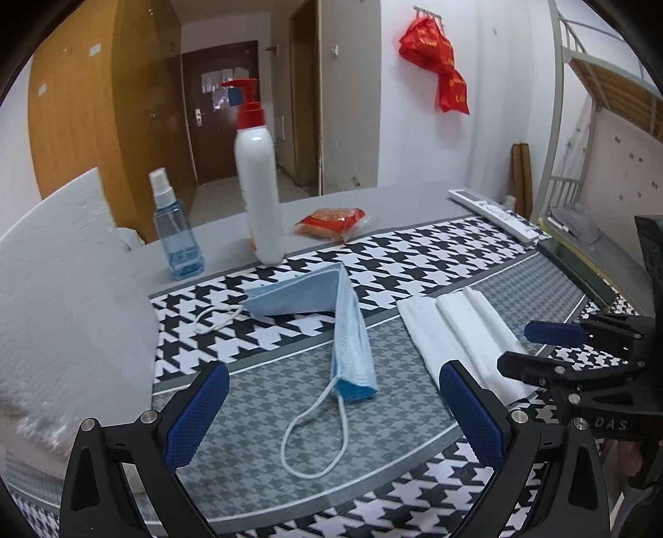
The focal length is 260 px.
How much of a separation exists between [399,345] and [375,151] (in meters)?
1.285

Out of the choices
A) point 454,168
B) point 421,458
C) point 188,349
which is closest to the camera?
point 421,458

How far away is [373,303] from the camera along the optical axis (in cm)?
22.9

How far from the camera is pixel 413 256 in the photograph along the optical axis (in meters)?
0.283

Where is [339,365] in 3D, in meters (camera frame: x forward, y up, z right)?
(0.145, -0.045, 0.004)

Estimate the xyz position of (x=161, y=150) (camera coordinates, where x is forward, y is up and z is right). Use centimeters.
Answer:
(140.5, 104.2, -130.5)

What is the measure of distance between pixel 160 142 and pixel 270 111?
2.010 meters

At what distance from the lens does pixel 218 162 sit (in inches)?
117.91

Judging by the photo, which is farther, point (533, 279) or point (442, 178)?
point (442, 178)

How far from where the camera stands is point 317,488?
11.3 centimetres

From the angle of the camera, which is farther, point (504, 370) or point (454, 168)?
point (454, 168)

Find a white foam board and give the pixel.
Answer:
[62,311]

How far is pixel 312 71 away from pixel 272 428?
2.789 metres

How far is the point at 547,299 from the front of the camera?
0.224m

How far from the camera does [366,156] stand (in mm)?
1303

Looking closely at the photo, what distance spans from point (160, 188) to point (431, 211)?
38.4 centimetres

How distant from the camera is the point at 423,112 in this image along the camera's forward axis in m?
1.096

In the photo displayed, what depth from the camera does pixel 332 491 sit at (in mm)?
112

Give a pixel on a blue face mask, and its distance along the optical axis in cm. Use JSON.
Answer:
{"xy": [344, 331], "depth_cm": 16.2}
